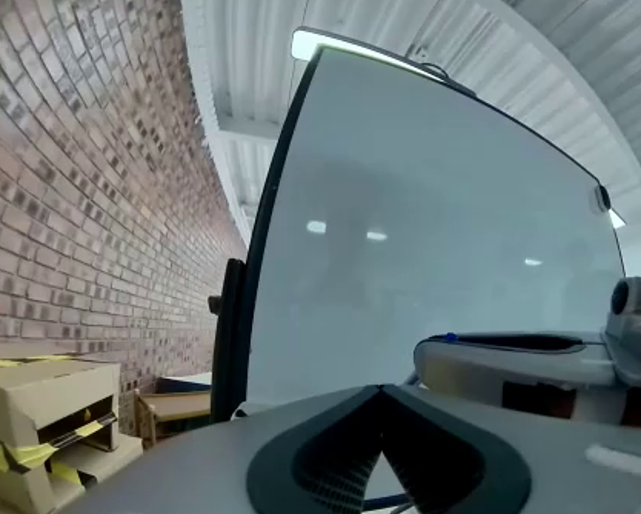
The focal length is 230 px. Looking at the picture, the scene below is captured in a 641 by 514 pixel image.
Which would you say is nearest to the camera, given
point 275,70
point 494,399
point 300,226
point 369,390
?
point 494,399

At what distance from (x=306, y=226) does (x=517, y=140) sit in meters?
0.653

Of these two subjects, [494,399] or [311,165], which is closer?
[494,399]

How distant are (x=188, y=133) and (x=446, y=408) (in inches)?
75.40

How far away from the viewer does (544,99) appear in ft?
3.786

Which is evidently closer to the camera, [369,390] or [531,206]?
[369,390]

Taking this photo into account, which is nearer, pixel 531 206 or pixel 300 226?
pixel 300 226

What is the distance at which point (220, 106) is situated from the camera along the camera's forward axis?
199.1cm

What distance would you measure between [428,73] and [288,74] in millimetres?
1107

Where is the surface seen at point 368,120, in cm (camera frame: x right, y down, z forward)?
(8.1, -26.1, 40.7)

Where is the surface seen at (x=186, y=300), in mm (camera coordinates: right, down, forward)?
(-1155, 352, 1916)

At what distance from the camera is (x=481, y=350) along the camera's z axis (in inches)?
3.17

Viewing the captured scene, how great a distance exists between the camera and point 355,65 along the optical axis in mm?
463

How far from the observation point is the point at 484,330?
30.9cm

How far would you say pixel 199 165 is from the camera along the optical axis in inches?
69.23

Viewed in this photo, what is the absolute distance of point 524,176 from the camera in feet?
1.435

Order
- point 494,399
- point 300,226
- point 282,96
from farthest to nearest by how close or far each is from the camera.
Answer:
point 282,96, point 300,226, point 494,399

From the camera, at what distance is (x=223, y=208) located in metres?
2.569

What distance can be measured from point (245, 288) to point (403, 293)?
0.214 meters

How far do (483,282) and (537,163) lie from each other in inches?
18.96

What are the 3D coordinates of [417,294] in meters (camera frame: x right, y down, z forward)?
(0.141, 0.055, 0.316)

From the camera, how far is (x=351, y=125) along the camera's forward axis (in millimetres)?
397

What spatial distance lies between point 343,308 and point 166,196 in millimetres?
1567
